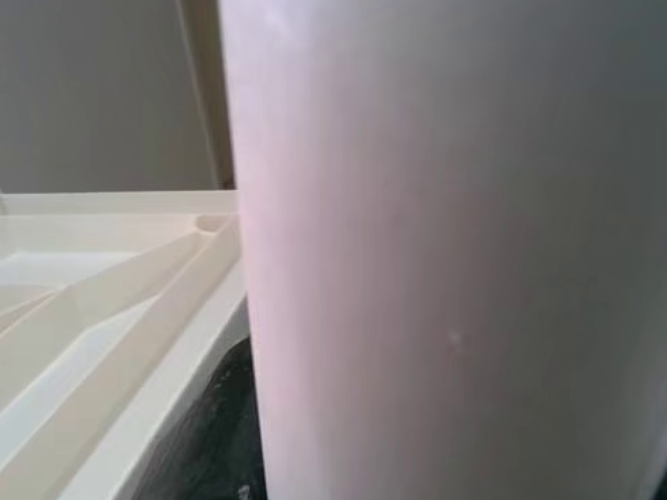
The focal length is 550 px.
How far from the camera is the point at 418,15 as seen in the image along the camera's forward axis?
4.3 cm

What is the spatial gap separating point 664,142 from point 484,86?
0.63 inches

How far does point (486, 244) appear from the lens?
4.7 centimetres

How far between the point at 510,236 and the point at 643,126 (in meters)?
0.014

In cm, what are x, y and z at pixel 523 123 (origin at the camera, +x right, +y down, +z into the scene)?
(1.5, -1.0, 4.3)

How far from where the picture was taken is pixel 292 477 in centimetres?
5.6

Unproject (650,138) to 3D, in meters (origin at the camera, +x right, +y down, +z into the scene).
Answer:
(0.026, -0.009, 0.044)

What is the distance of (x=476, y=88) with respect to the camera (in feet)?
0.142

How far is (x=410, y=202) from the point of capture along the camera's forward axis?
4.7 cm

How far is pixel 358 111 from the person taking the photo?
0.155ft

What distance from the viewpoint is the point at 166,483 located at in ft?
0.188

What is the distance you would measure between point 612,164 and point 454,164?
0.042ft

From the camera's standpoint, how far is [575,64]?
42 mm

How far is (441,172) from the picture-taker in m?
0.046

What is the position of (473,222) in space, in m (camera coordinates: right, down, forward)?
(0.012, -0.002, 0.047)

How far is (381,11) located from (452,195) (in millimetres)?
16
